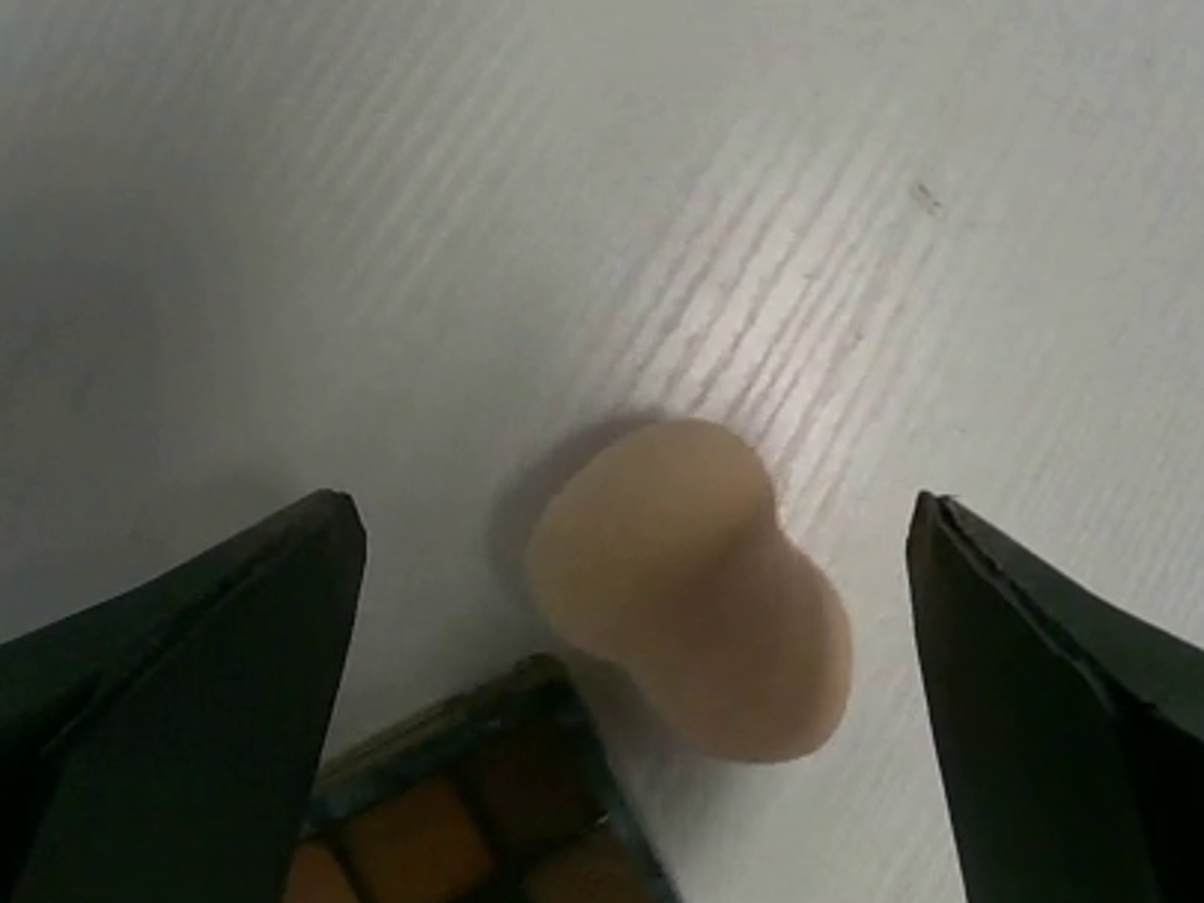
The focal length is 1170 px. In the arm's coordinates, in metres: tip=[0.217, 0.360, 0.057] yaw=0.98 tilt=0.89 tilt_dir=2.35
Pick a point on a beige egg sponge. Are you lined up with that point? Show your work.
Beige egg sponge: pixel (663, 561)
Where the gripper would land, going straight down: (601, 502)
Error right in the picture ≈ 0.009 m
Error up in the picture ≈ -0.008 m
Picture right, in the arm's axes = (cos(yaw), sin(yaw)) = (cos(0.98), sin(0.98)) = (0.557, 0.830)
Picture up, in the arm's axes = (-sin(yaw), cos(yaw)) = (-0.830, 0.557)
Move = error right × picture right + error up × picture up = 0.009 × (0.557, 0.830) + (-0.008) × (-0.830, 0.557) = (0.012, 0.003) m
Target = tip + move = (0.217, 0.360) + (0.012, 0.003) = (0.229, 0.363) m
Distance to move = √(0.012² + 0.003²) = 0.012 m
Lined up (within 0.02 m)? 0.012 < 0.02, so yes
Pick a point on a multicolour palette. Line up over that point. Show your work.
Multicolour palette: pixel (478, 883)
Where the gripper would land, going straight down: (601, 502)
Error right in the picture ≈ -0.016 m
Error up in the picture ≈ -0.062 m
Picture right, in the arm's axes = (cos(yaw), sin(yaw)) = (cos(0.98), sin(0.98)) = (0.557, 0.830)
Picture up, in the arm's axes = (-sin(yaw), cos(yaw)) = (-0.830, 0.557)
Move = error right × picture right + error up × picture up = -0.016 × (0.557, 0.830) + (-0.062) × (-0.830, 0.557) = (0.043, -0.048) m
Target = tip + move = (0.217, 0.360) + (0.043, -0.048) = (0.260, 0.312) m
Distance to move = √(0.043² + (-0.048)²) = 0.064 m
Lined up already (within 0.02 m)? 0.064 ≥ 0.02, so no
